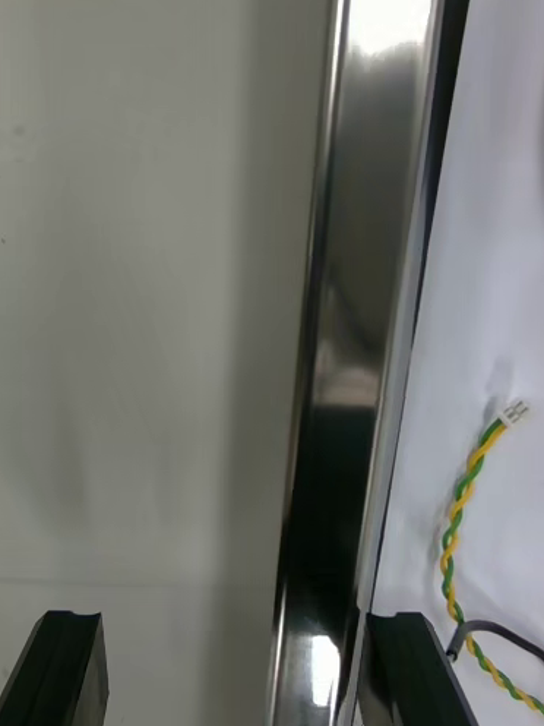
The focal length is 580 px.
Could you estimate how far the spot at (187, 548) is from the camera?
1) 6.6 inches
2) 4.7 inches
2)

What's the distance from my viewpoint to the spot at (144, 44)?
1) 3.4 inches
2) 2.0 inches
1)

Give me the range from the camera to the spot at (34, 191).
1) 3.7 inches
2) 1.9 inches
1)

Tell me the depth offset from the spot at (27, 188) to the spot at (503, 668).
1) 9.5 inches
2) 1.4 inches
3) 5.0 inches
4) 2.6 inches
2)

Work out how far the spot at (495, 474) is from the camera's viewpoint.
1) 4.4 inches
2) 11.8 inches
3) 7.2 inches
1)

